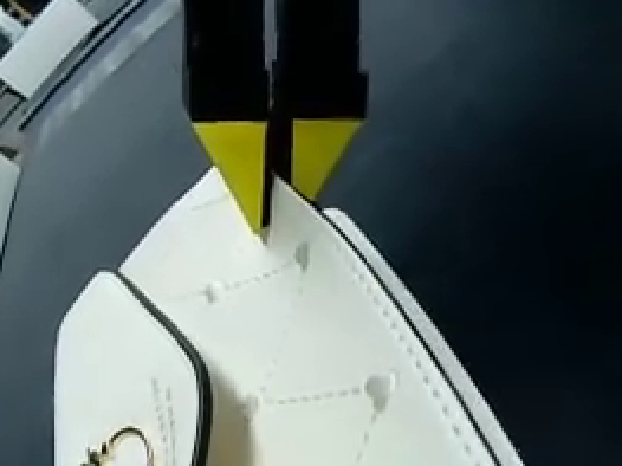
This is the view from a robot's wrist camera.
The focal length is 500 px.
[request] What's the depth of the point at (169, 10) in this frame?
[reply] 74.3 centimeters, roughly.
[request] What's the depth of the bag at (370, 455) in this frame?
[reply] 9.5 centimeters, roughly.
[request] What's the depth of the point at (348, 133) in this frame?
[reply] 15.1 centimeters, roughly.
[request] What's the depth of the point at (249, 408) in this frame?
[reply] 12.2 centimeters, roughly.
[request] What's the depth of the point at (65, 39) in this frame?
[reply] 136.4 centimeters, roughly.
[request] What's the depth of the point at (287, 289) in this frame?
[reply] 13.3 centimeters, roughly.
